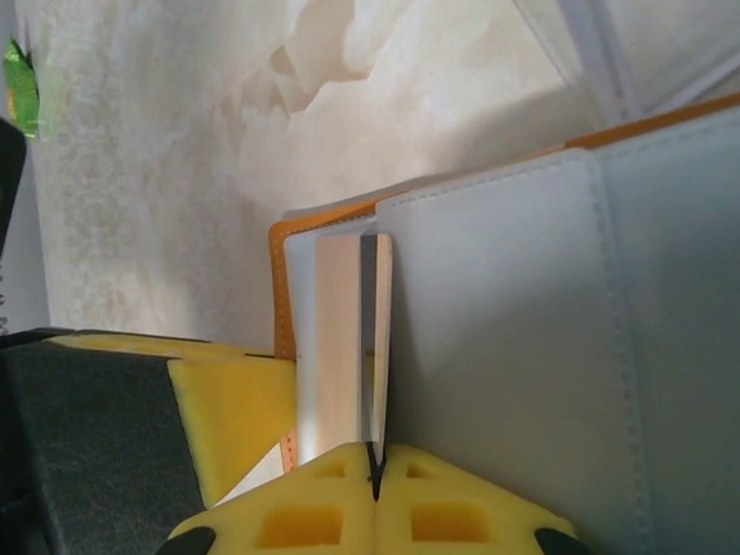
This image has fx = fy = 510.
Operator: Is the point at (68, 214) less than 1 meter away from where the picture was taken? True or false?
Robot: true
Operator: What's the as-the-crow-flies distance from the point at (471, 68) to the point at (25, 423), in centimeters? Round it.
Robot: I'd say 12 centimeters.
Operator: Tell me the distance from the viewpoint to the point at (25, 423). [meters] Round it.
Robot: Approximately 0.11 meters.
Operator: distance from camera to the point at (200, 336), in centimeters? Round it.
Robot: Its depth is about 21 centimeters.
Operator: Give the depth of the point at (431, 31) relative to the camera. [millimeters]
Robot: It's about 101 millimeters away.
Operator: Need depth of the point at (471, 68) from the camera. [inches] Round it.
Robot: It's about 4 inches away.
